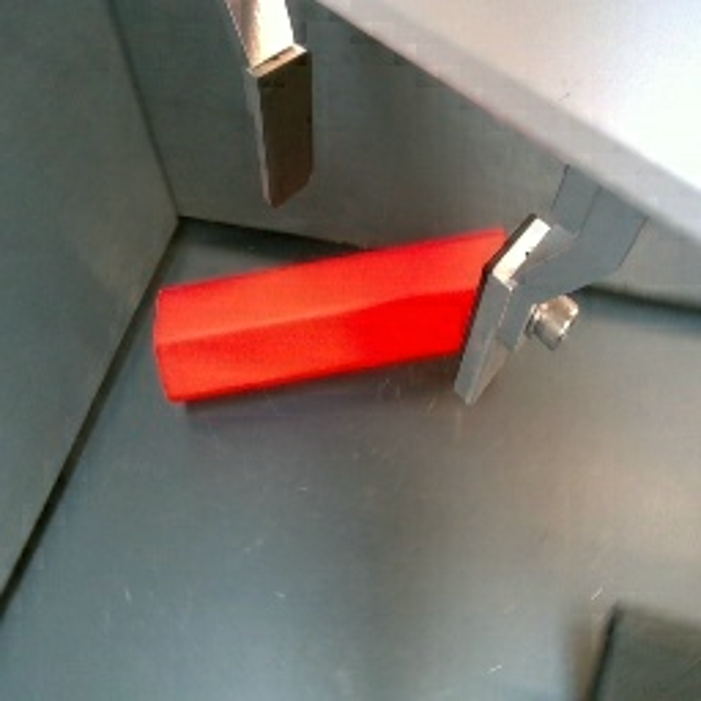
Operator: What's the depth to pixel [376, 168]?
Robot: About 22 cm
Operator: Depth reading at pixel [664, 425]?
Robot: About 18 cm
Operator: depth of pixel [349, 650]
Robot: About 15 cm
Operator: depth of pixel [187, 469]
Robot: About 18 cm
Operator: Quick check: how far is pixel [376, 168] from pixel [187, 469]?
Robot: About 14 cm
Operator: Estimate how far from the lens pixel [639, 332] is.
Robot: About 21 cm
